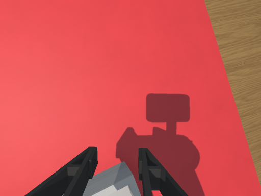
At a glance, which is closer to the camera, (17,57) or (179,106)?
(17,57)

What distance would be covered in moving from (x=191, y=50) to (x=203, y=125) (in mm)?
126

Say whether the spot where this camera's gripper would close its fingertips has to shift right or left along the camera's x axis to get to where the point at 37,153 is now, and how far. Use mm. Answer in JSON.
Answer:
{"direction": "left", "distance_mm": 110}

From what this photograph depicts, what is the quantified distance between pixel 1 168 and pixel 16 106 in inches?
3.02

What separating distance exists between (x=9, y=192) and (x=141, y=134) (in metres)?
0.18

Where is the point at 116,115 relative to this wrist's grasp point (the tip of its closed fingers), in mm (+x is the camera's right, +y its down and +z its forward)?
(-12, -15, 122)

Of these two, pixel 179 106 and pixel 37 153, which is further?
pixel 179 106

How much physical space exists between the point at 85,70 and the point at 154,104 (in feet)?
0.37

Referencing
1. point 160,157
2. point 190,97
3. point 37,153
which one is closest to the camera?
point 37,153

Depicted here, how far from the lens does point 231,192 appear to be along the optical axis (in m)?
0.27

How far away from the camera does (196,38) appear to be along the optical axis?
0.28 metres

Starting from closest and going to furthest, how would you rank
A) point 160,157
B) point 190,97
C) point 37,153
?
point 37,153
point 160,157
point 190,97

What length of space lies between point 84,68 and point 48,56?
5.0cm

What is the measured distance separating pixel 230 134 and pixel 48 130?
286 mm

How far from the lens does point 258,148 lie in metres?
1.03

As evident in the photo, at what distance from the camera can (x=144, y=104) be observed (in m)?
0.25

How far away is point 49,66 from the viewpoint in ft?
0.72

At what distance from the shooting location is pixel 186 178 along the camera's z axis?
25.1 cm

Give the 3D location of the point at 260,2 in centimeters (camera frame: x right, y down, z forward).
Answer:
(90.7, -66.8, 113.5)

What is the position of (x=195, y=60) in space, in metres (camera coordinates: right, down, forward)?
(0.110, -0.062, 0.273)

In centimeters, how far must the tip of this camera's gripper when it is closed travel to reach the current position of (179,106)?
17.2

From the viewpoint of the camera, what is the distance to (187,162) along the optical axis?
0.833 ft

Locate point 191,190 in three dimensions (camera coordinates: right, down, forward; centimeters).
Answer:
(9.4, 14.2, 25.1)

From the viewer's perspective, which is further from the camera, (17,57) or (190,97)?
(190,97)

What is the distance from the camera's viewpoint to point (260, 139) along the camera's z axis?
1.04 meters

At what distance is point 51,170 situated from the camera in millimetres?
210

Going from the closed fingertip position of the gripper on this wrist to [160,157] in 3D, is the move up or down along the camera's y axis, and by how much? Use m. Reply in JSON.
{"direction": "down", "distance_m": 0.049}
